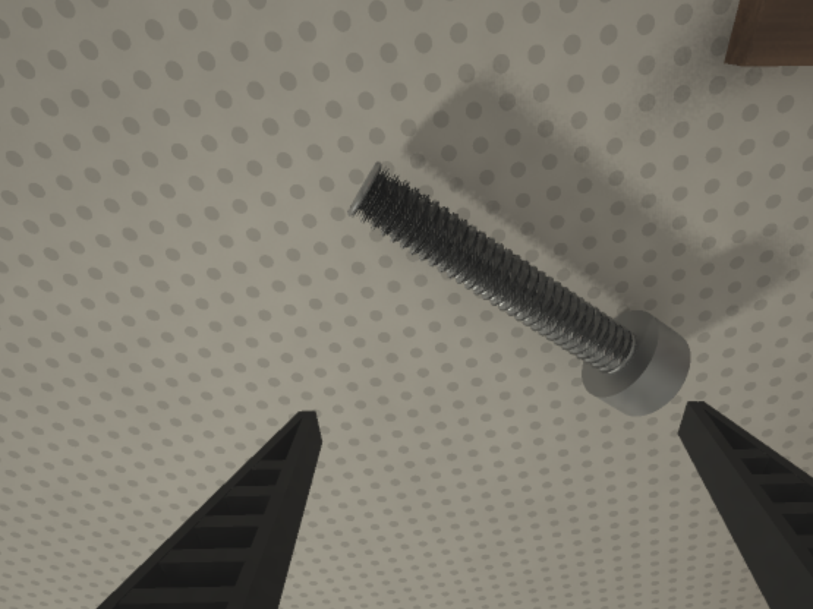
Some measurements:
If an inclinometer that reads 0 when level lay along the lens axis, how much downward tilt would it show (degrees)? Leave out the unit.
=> 60
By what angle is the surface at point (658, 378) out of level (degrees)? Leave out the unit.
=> 19
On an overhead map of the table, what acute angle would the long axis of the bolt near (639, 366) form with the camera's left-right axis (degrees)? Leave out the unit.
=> 32
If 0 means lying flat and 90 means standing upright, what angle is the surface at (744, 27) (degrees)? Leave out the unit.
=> 90
